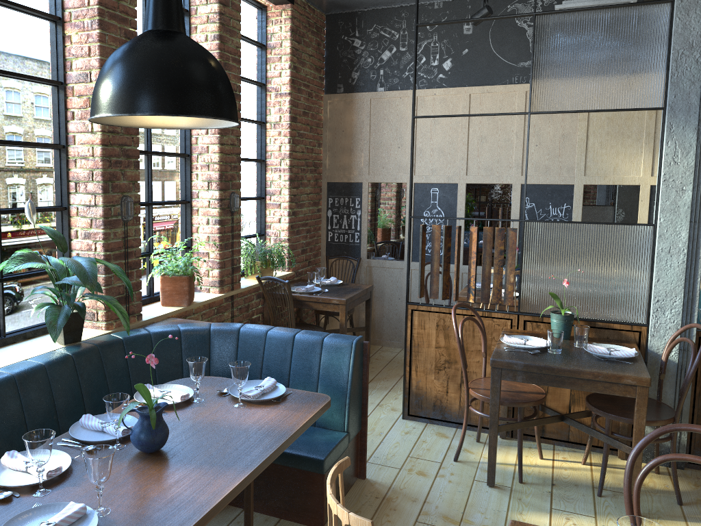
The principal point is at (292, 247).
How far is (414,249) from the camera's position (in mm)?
5878

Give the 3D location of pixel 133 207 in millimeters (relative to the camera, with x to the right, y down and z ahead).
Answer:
(-908, -224, 3419)

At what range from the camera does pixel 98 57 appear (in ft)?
10.6

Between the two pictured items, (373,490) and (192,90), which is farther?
(373,490)

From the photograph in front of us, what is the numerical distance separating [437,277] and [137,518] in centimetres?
275

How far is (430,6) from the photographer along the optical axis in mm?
5609

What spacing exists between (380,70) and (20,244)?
3919 mm

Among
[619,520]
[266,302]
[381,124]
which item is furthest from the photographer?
[381,124]

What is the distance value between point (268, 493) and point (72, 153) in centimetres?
209

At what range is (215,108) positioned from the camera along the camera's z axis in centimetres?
199

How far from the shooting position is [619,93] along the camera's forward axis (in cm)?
353

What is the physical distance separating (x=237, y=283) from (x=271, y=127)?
161cm

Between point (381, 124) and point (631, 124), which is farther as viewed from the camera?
point (381, 124)

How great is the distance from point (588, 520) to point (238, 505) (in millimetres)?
1743

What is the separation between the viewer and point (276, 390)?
2.88 m

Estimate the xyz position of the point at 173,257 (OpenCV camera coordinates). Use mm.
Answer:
(-795, 65, 4007)

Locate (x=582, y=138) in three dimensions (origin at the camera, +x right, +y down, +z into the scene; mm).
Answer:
(2477, -932, 5175)

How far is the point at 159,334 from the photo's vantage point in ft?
11.0

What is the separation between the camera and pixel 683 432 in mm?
3505

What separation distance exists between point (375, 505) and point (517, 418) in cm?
95

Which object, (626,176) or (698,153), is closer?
(698,153)

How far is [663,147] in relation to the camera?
3440mm

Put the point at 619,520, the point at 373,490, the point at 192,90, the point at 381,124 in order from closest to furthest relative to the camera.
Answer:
the point at 619,520 → the point at 192,90 → the point at 373,490 → the point at 381,124
